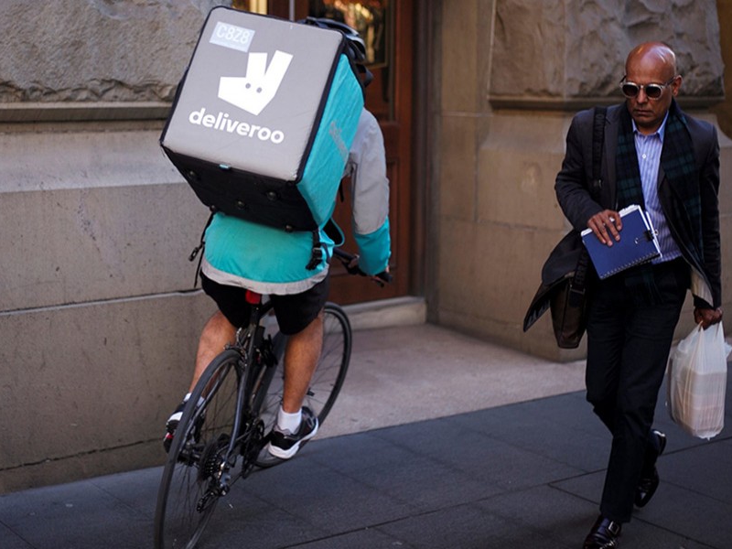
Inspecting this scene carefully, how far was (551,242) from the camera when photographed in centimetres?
741

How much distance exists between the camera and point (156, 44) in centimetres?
526

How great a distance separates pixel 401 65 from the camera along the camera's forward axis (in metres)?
8.00

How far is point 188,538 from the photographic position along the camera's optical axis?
4.46 meters

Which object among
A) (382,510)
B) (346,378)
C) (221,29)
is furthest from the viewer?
(346,378)

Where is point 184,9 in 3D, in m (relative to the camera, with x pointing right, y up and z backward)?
(-0.80, 1.17, -5.33)

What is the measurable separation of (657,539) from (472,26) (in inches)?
161

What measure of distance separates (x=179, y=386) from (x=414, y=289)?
320 cm

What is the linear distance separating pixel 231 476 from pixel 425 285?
141 inches

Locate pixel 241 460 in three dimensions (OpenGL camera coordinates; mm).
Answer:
(-569, -848, -5487)

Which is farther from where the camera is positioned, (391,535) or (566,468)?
(566,468)

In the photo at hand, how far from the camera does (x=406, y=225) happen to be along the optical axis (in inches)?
324

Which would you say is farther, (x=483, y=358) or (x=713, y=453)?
(x=483, y=358)

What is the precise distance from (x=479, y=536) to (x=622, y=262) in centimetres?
122

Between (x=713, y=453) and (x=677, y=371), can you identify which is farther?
(x=713, y=453)

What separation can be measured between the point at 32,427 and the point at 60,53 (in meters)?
1.56

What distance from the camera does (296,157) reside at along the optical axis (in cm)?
394

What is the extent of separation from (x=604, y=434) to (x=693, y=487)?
78 centimetres

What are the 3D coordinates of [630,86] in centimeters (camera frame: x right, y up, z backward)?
(95, 67, -431)

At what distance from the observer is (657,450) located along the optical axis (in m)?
4.78

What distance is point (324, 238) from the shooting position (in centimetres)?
448

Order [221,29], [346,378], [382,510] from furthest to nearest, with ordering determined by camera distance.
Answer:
[346,378]
[382,510]
[221,29]

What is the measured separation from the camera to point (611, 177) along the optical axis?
4.45m
